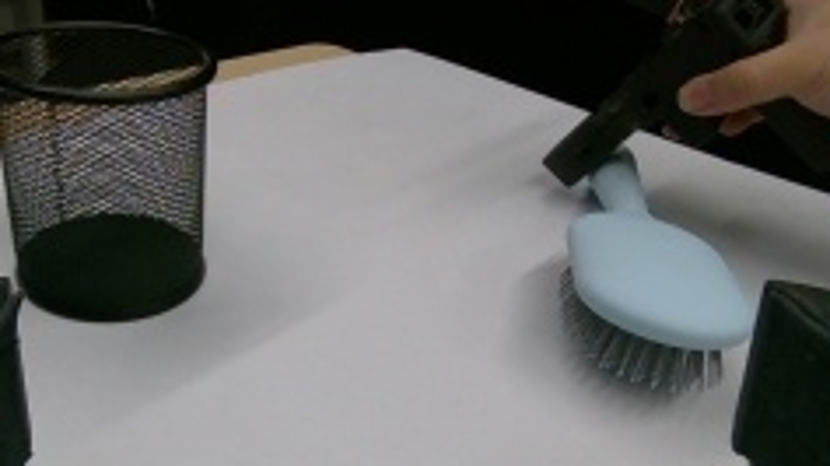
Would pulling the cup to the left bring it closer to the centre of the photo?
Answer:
No.
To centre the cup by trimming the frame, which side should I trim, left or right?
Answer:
Right.
